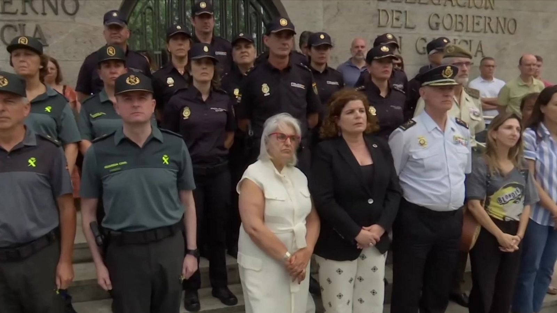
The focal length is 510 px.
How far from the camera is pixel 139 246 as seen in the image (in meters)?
2.76

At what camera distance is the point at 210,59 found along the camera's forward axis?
3783 millimetres

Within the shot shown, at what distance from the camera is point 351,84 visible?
5871 mm

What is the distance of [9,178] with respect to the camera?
2.61 metres

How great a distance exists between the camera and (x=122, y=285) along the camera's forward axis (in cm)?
275

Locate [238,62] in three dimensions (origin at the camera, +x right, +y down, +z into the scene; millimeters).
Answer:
(-373, -870, 4762)

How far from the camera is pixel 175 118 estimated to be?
3.81m

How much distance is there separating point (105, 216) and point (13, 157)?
55 centimetres

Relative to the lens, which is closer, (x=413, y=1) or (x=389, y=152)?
(x=389, y=152)

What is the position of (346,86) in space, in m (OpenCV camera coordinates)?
(0.71, -0.73, 5.39)

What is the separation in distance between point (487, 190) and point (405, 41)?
4.50 m

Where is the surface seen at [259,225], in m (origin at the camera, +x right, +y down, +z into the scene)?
(-0.11, 0.39, 2.93)

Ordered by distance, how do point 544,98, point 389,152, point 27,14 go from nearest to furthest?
point 389,152 → point 544,98 → point 27,14

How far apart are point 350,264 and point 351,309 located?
30 centimetres

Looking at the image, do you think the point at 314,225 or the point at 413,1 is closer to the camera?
the point at 314,225

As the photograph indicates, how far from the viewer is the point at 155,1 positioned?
21.2 feet

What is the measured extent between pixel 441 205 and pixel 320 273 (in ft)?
3.08

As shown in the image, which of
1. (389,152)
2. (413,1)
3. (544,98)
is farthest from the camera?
(413,1)

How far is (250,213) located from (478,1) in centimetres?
698

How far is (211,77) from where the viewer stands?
12.6 ft

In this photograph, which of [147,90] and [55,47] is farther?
[55,47]

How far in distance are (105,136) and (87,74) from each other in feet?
6.57

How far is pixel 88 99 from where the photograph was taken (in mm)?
3812
